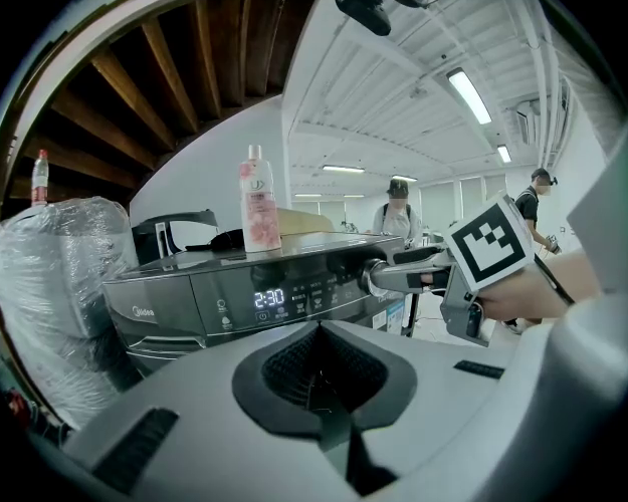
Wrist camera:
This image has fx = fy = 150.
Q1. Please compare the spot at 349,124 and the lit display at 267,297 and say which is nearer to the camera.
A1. The lit display at 267,297.

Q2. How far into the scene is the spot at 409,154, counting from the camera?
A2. 298.9 centimeters.

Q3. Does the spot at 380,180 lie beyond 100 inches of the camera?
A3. Yes.

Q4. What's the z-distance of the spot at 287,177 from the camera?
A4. 172.3 centimeters.

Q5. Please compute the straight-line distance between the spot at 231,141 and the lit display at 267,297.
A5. 173.1 centimeters.

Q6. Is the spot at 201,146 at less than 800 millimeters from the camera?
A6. No.

